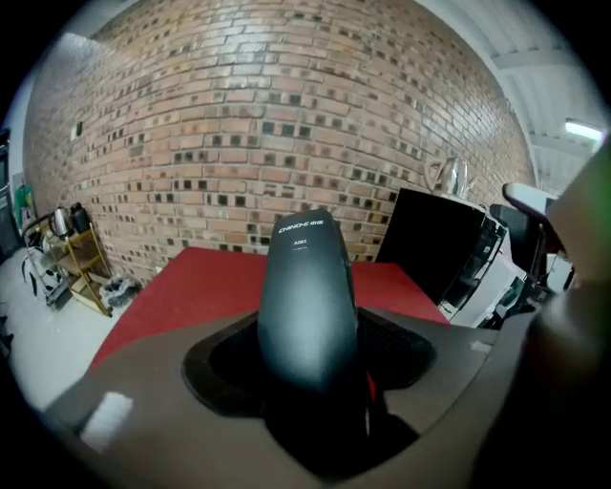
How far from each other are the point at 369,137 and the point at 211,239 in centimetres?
84.8

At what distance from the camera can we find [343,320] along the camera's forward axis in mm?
75

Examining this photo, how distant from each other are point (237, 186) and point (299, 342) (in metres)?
0.61

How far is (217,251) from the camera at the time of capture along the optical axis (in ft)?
1.40

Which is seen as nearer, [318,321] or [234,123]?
[318,321]

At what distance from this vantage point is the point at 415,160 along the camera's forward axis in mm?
548

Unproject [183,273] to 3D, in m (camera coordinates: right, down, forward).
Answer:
(-0.326, 0.081, 0.306)

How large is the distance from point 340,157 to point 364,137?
13.7 centimetres

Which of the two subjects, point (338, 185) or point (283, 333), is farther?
point (338, 185)

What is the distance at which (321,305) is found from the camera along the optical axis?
0.08 m

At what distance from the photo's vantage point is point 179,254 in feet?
1.20

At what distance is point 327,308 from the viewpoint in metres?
0.08

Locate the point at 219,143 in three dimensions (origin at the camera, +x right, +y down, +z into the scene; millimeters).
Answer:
(-342, -383, 439)

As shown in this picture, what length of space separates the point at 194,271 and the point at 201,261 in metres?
0.05

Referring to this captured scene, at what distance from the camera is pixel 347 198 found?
1.996 ft

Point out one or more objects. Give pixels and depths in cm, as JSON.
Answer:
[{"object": "black cordless telephone", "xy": [305, 296], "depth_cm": 7.9}]

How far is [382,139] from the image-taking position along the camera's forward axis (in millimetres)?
498

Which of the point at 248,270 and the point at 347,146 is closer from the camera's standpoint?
the point at 248,270
